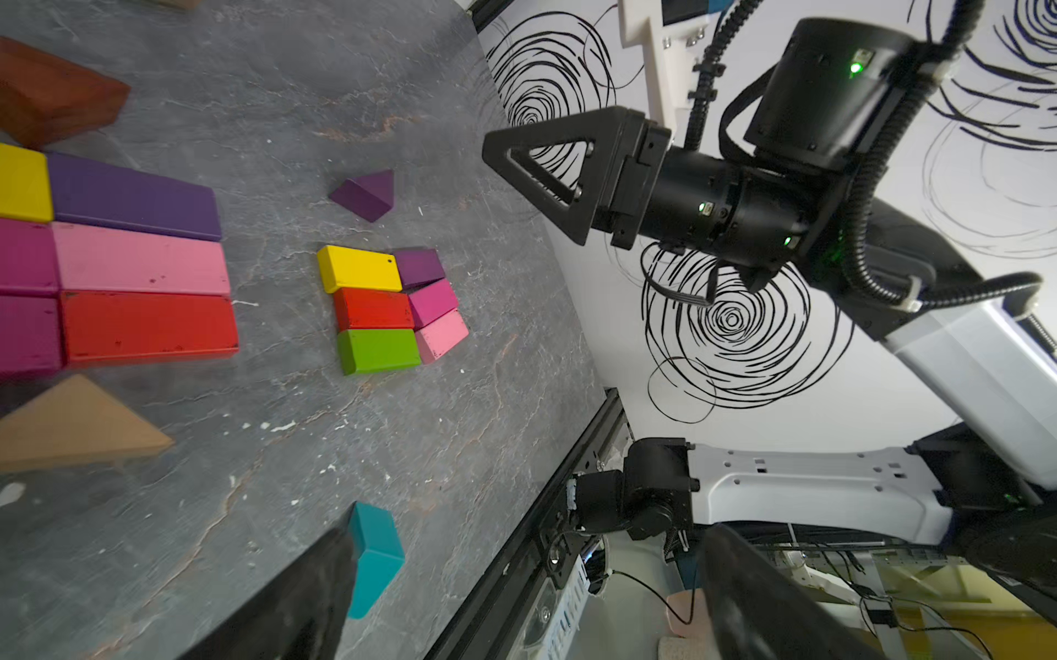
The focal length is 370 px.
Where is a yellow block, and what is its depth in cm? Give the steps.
Location: (350, 269)
Edges: (320, 269), (396, 267)
Size in the image = sqrt((396 - 320)^2 + (269 - 267)^2) = 76 px
Actual size: about 6.0 cm
Depth = focal length * actual size / size in the image = 370 * 6.0 / 76 = 29.2 cm
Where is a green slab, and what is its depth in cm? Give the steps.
Location: (372, 351)
Edges: (339, 353), (417, 347)
Size in the image = sqrt((417 - 339)^2 + (353 - 347)^2) = 78 px
Actual size: about 6.1 cm
Depth = focal length * actual size / size in the image = 370 * 6.1 / 78 = 28.9 cm
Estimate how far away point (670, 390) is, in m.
0.701
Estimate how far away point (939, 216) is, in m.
0.504
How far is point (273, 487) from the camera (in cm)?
20.8
